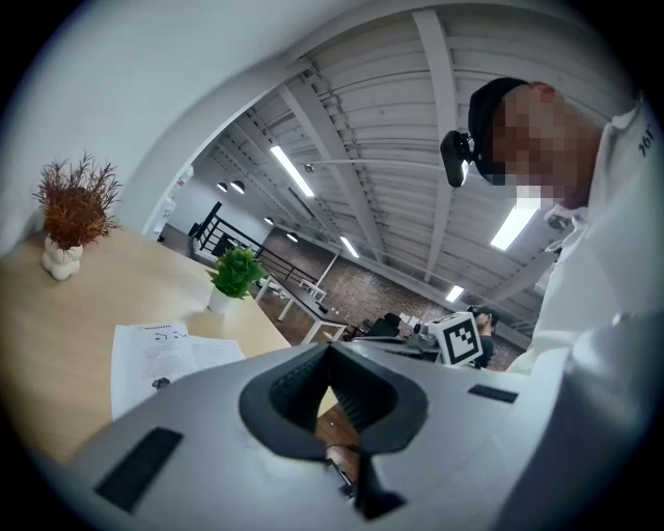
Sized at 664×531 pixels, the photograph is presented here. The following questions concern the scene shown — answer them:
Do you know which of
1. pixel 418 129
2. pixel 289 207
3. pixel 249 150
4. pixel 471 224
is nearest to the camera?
pixel 418 129

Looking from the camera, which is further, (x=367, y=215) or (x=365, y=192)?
(x=367, y=215)

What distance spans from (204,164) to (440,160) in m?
5.97

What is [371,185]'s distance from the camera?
100.53 inches

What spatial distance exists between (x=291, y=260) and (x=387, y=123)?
4219 millimetres

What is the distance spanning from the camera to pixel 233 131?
2840 mm

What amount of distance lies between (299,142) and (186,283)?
3007mm

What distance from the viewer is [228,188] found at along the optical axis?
13.999ft

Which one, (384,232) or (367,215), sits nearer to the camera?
(367,215)

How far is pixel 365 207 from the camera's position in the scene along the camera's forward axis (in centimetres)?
304.6

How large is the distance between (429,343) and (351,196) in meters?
2.77

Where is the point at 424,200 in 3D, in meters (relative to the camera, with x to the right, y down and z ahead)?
(1.463, -1.013, 2.157)

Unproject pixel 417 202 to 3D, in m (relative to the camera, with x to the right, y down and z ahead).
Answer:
(1.410, -1.025, 2.295)

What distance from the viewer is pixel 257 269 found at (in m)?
0.55

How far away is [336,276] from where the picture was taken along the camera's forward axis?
15.558ft

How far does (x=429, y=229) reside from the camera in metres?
2.65

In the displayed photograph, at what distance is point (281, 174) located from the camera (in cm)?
365.0

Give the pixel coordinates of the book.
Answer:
[156, 357]
